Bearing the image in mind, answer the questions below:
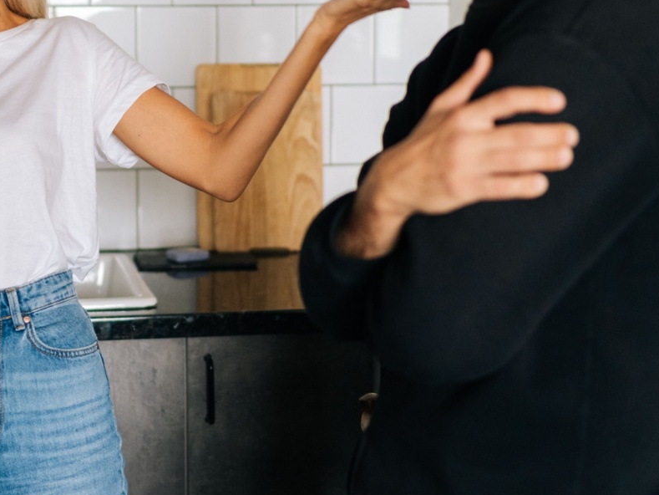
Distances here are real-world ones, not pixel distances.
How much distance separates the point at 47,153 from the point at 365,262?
0.78 meters

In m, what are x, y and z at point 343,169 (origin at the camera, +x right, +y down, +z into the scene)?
(0.03, -0.17, 2.87)

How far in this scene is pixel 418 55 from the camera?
287cm

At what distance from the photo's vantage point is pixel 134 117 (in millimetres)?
1787

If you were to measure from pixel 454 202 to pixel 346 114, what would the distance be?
1896 millimetres

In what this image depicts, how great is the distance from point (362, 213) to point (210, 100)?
163cm

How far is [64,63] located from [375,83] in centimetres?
120

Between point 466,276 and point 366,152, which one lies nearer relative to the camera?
point 466,276

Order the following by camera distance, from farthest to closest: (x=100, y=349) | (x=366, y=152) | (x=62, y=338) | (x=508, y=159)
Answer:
(x=366, y=152) → (x=100, y=349) → (x=62, y=338) → (x=508, y=159)

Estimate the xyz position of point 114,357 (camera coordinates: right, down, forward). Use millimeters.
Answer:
(-366, 187, 2180)

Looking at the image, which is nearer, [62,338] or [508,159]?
[508,159]

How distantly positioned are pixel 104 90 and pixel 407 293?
902mm

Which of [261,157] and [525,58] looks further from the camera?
[261,157]

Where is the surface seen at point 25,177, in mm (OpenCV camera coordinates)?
(-406, -92, 1688)

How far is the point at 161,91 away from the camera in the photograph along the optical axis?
1.82m

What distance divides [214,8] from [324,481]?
1.03 meters

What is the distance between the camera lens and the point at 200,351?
2219 mm

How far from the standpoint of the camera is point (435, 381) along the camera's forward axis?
3.43ft

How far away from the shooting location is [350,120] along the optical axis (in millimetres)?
2850

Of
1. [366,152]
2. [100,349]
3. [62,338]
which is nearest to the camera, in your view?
[62,338]

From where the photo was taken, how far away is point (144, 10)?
267 centimetres

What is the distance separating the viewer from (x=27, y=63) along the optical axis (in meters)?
1.74

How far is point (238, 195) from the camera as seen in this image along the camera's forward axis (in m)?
1.78
